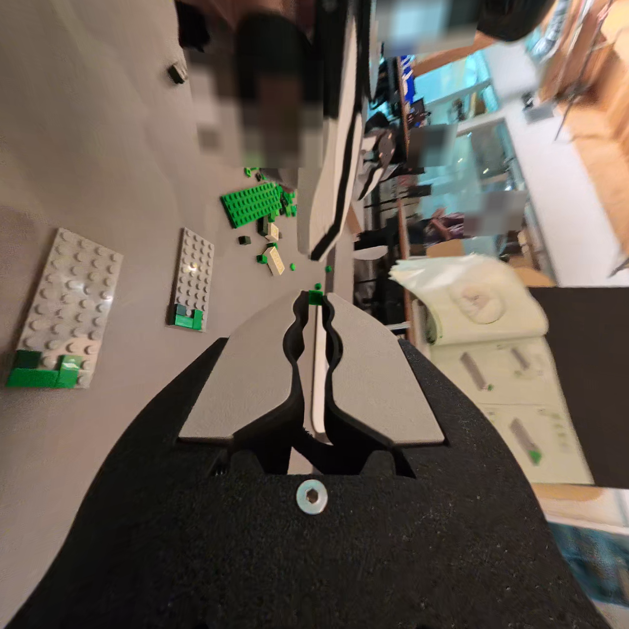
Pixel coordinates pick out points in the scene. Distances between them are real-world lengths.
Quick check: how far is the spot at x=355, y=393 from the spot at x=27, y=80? ~21.9 centimetres
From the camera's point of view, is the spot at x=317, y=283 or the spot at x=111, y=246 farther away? the spot at x=317, y=283
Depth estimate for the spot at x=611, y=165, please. ~354.1 centimetres
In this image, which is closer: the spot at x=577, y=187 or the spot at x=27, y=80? the spot at x=27, y=80
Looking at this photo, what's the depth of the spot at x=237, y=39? ~10.3 centimetres
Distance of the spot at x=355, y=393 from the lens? ~7.5 centimetres
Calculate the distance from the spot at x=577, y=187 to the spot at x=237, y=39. ~538.5 centimetres
